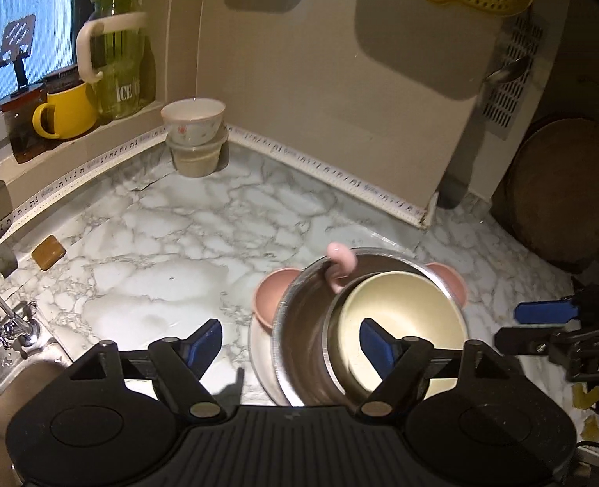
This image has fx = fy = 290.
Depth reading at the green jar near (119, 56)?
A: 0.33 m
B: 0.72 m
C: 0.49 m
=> A
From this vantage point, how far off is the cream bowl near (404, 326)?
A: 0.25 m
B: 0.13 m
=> A
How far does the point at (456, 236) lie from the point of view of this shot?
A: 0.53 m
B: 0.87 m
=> A
